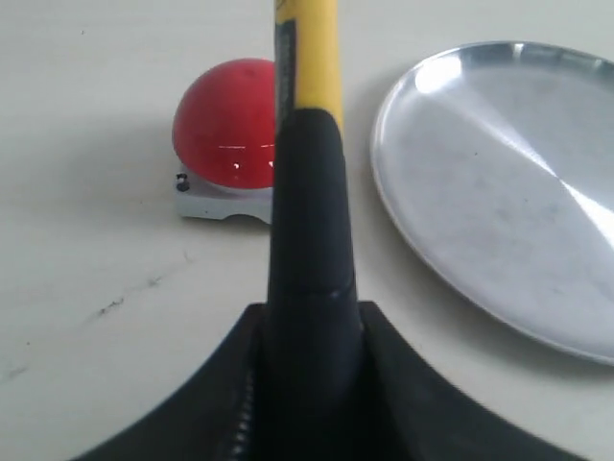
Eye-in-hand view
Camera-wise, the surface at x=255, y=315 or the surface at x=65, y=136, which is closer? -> It's the surface at x=255, y=315.
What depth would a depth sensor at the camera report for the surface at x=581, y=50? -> It's 41.8 cm away.
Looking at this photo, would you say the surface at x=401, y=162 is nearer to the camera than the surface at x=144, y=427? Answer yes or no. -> no
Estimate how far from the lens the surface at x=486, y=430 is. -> 6.3 cm or so.
